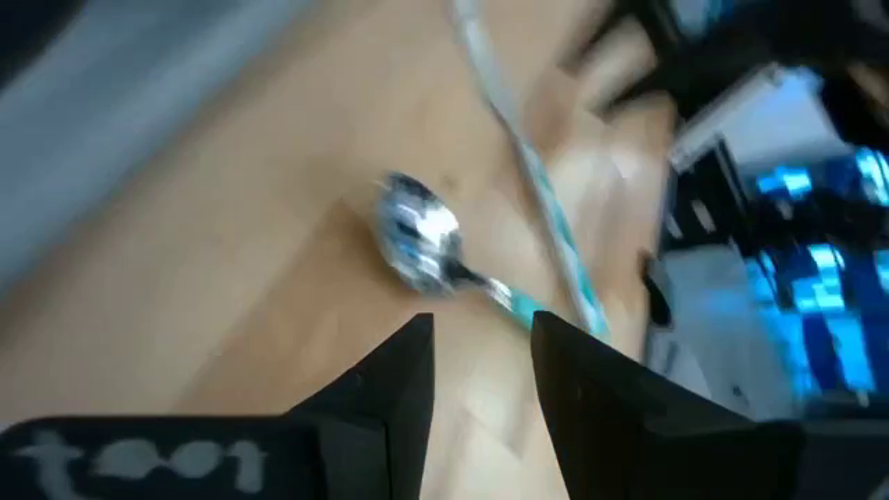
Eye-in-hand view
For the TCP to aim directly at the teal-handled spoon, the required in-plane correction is 0.02 meters left and 0.01 meters up.
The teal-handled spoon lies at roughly 0.15 meters from the camera.
